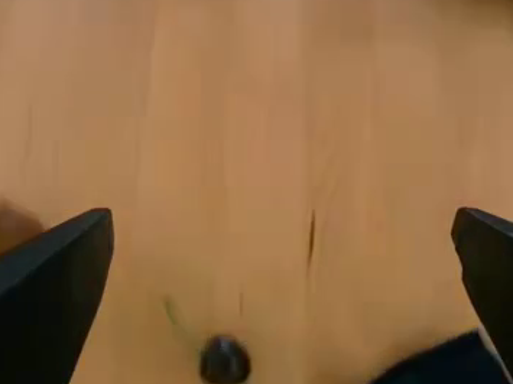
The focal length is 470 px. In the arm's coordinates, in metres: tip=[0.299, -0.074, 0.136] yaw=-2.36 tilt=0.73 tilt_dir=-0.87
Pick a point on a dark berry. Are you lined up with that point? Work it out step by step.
Dark berry: at (224, 360)
Going straight down, the gripper lands at: (230, 289)
Gap right in the picture ≈ -0.003 m
Gap up in the picture ≈ -0.033 m
Picture right, in the arm's axes = (cos(yaw), sin(yaw)) = (cos(-2.36), sin(-2.36)) = (-0.710, -0.704)
Picture up, in the arm's axes = (-sin(yaw), cos(yaw)) = (0.704, -0.710)
Move = gap right × picture right + gap up × picture up = -0.003 × (-0.710, -0.704) + (-0.033) × (0.704, -0.710) = (-0.021, 0.026) m
Goal = tip + move = (0.299, -0.074) + (-0.021, 0.026) = (0.278, -0.048) m
Length of the move = √((-0.021)² + 0.026²) = 0.033 m
Lined up (within 0.02 m)? 0.033 ≥ 0.02, so no
